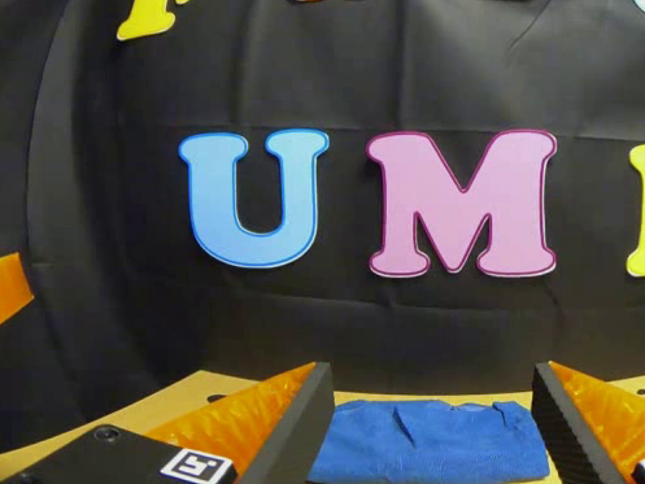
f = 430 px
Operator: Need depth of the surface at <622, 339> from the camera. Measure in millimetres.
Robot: 693 mm
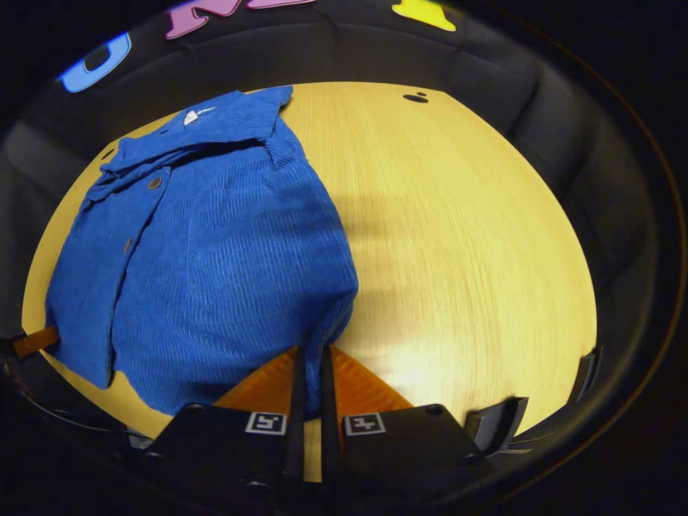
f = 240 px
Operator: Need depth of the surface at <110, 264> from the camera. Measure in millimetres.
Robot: 142 mm
